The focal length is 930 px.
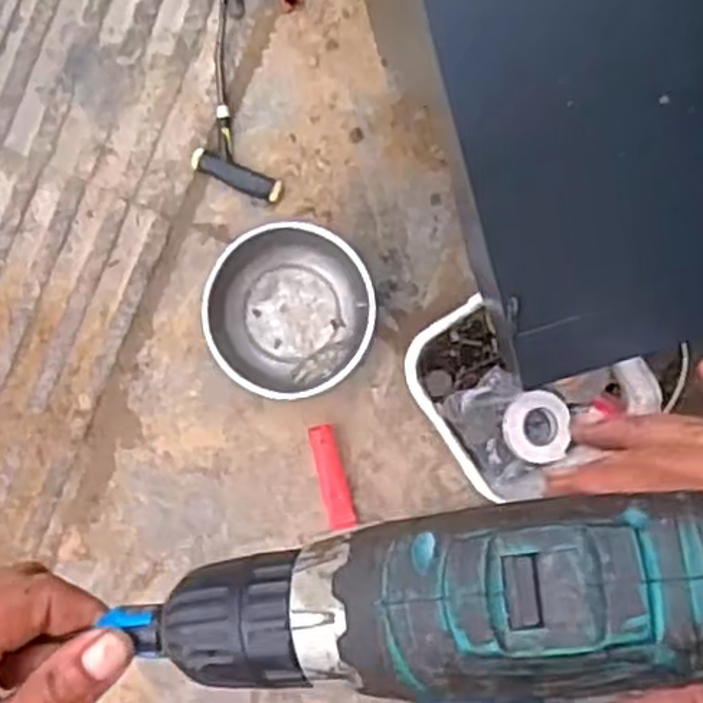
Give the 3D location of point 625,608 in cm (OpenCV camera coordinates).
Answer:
(6.5, 6.1, 22.2)

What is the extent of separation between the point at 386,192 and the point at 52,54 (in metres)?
0.474

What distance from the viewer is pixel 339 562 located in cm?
26.1

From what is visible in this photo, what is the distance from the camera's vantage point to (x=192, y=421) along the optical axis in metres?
1.156

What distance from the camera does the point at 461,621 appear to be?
0.236 meters

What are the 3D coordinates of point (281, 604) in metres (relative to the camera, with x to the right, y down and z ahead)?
(-0.020, 0.073, 0.264)

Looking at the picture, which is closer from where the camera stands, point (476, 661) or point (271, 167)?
point (476, 661)

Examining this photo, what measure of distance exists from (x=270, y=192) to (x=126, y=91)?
9.15 inches

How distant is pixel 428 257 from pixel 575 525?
941mm

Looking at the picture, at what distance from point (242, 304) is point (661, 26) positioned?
59.1 cm

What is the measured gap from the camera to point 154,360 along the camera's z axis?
116.2 cm

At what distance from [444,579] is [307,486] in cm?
90.7

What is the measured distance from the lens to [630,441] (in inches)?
13.00

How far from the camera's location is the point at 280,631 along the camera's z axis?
0.262 m

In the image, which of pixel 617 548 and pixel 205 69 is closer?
pixel 617 548

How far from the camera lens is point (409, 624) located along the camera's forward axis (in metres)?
0.243

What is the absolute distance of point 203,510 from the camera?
113.9 centimetres

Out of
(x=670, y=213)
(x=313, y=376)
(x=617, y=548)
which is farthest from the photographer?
(x=313, y=376)

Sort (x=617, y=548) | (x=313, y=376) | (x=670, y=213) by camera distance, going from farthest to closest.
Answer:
(x=313, y=376) > (x=670, y=213) > (x=617, y=548)

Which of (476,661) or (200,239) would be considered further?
(200,239)

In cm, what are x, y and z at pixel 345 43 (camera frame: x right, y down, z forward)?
(-0.9, -38.9, 118.2)

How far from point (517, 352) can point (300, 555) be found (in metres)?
0.555

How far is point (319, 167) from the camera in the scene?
117.1cm
